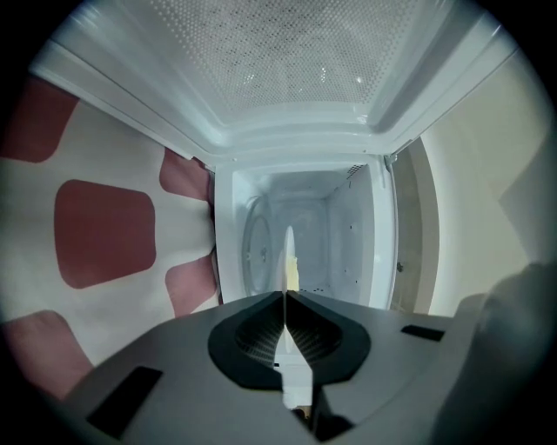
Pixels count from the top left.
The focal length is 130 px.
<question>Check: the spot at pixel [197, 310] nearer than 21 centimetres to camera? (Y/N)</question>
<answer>Y</answer>
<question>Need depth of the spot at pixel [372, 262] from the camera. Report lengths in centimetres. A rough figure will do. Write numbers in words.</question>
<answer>fourteen centimetres</answer>
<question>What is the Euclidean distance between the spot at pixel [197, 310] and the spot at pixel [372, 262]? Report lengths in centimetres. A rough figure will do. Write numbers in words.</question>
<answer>twenty-three centimetres</answer>
